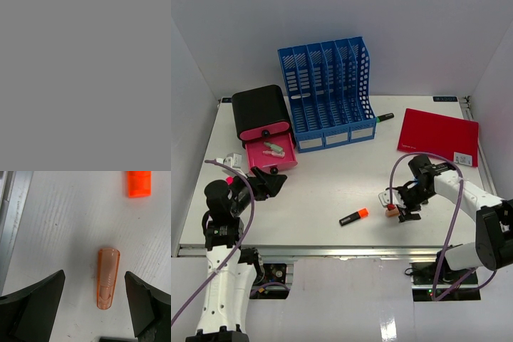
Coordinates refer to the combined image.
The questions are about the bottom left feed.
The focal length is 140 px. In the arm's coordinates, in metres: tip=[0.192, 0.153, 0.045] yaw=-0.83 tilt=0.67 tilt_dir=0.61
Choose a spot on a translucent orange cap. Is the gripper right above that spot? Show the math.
Translucent orange cap: pixel (108, 281)
Spot straight below the gripper: (92, 265)
Offset right in the picture ≈ 0.019 m
Offset up in the picture ≈ -0.019 m
Picture right, in the arm's axes = (cos(yaw), sin(yaw)) = (cos(-0.83), sin(-0.83)) = (0.675, -0.738)
Picture up, in the arm's axes = (-sin(yaw), cos(yaw)) = (0.738, 0.675)
Move = offset right · picture right + offset up · picture up = 0.019 · (0.675, -0.738) + (-0.019) · (0.738, 0.675) = (-0.001, -0.027) m
New position = tip + move = (0.192, 0.153) + (-0.001, -0.027) = (0.191, 0.126) m
Distance to move = √((-0.001)² + (-0.027)²) = 0.027 m
Lined up (within 0.02 m)? 0.027 ≥ 0.02, so no
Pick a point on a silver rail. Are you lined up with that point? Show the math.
Silver rail: pixel (4, 217)
Spot straight below the gripper: (92, 265)
Offset right in the picture ≈ -0.103 m
Offset up in the picture ≈ 0.059 m
Picture right, in the arm's axes = (cos(yaw), sin(yaw)) = (cos(-0.83), sin(-0.83)) = (0.675, -0.738)
Picture up, in the arm's axes = (-sin(yaw), cos(yaw)) = (0.738, 0.675)
Move = offset right · picture right + offset up · picture up = -0.103 · (0.675, -0.738) + 0.059 · (0.738, 0.675) = (-0.026, 0.116) m
New position = tip + move = (0.192, 0.153) + (-0.026, 0.116) = (0.166, 0.269) m
Distance to move = √((-0.026)² + 0.116²) = 0.119 m
Lined up (within 0.02 m)? 0.119 ≥ 0.02, so no
